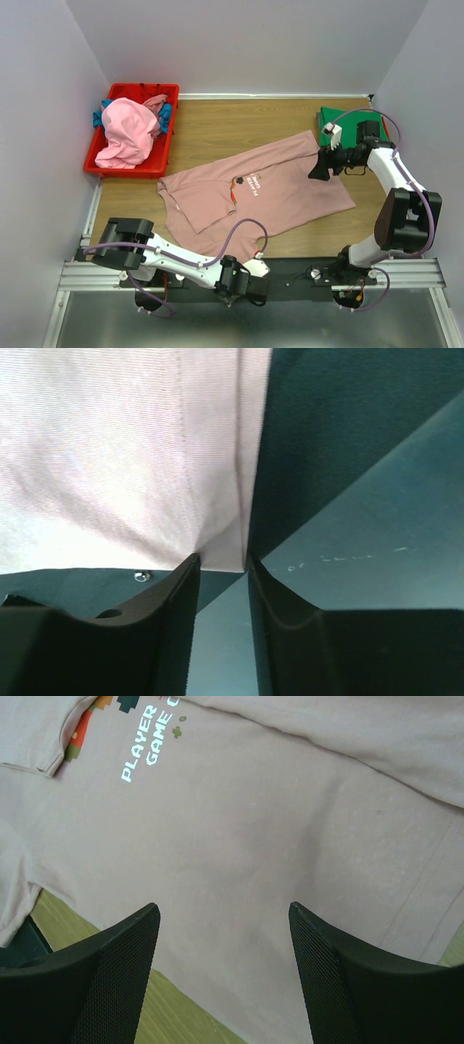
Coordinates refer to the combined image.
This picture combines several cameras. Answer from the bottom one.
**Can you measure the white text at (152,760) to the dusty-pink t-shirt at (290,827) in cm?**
15.6

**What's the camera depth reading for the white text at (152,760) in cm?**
28.5

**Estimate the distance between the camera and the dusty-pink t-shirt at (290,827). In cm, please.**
23.8

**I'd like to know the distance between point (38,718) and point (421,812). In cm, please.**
41.4

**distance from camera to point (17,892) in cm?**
36.1

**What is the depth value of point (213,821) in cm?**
26.3

